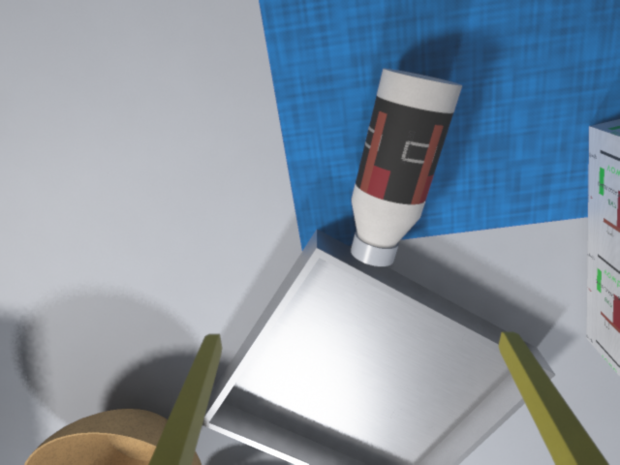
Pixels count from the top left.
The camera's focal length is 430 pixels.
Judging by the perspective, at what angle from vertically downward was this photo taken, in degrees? 25
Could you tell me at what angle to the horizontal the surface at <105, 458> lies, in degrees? 42
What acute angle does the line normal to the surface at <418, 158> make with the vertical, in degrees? 13
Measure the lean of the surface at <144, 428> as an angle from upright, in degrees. 19
